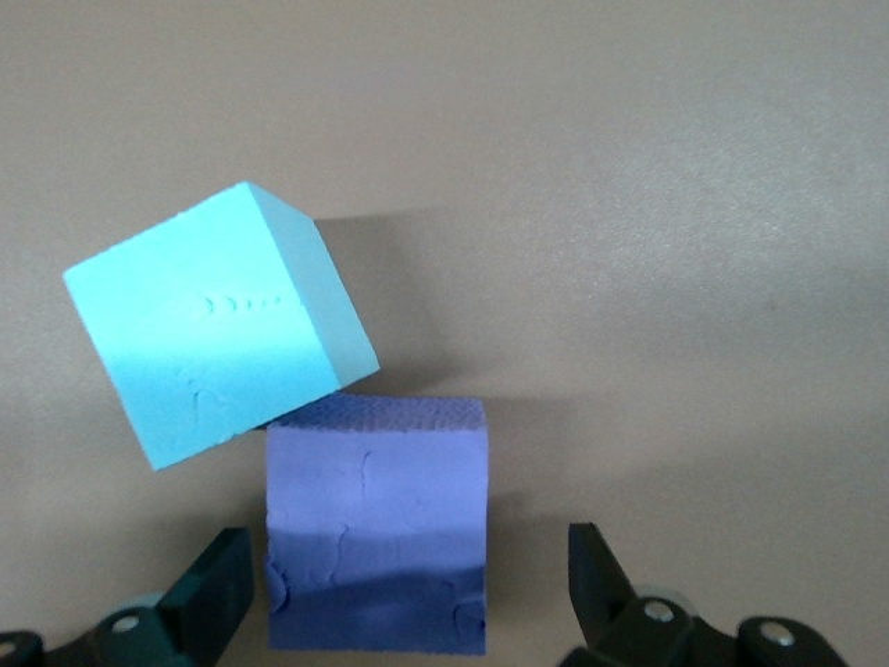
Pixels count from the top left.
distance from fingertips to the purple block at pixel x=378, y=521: 2.6 centimetres
